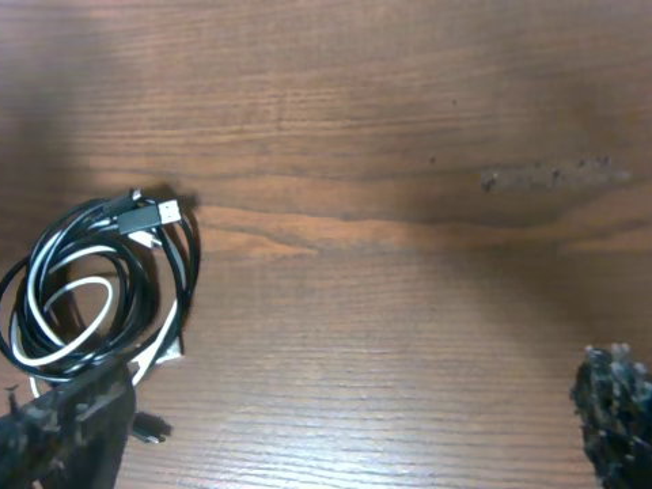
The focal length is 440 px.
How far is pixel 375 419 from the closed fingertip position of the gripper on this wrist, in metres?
0.157

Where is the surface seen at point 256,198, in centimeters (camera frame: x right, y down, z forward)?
(-4.4, -2.9, 28.5)

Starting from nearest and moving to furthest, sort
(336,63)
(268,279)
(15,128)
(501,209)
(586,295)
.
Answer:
(586,295)
(501,209)
(268,279)
(336,63)
(15,128)

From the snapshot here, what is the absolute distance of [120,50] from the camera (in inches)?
13.31

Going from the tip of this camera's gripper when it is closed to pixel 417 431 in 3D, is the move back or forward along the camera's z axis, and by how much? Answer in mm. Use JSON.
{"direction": "forward", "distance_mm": 137}

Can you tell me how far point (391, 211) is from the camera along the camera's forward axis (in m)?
0.263

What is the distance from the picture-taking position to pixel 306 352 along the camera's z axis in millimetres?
255

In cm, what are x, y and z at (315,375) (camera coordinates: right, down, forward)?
(-0.5, 7.4, 25.1)

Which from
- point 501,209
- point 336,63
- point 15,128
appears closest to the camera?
point 501,209

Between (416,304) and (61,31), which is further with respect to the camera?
(61,31)

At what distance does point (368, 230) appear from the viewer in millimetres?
264

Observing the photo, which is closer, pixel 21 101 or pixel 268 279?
pixel 268 279

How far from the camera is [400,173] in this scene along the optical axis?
268mm

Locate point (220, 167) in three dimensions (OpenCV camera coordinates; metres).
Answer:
(-0.069, -0.051, 0.296)

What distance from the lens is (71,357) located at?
0.264 metres

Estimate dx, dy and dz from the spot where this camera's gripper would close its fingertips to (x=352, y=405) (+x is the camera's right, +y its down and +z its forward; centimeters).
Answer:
(1.1, 5.4, 14.8)

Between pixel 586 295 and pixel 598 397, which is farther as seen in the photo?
pixel 586 295

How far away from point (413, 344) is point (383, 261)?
0.050m

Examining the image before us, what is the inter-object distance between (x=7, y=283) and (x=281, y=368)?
0.626 feet

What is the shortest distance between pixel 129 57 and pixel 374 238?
0.768 ft

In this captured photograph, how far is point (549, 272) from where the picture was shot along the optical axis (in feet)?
0.774

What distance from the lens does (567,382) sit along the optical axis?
8.73 inches

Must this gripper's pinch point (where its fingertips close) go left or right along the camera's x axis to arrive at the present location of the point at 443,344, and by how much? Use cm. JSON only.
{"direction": "right", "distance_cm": 6.0}

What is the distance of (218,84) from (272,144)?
65mm

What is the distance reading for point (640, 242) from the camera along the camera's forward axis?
0.229 metres

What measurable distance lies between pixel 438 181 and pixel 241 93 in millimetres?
149

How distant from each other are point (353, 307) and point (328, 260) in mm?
32
